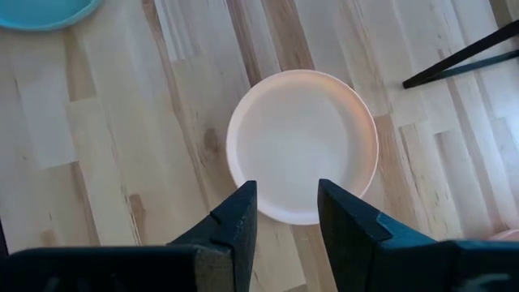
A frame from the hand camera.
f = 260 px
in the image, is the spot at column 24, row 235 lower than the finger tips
yes

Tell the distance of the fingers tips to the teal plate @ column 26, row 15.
approximately 394 mm

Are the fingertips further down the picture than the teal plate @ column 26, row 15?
yes

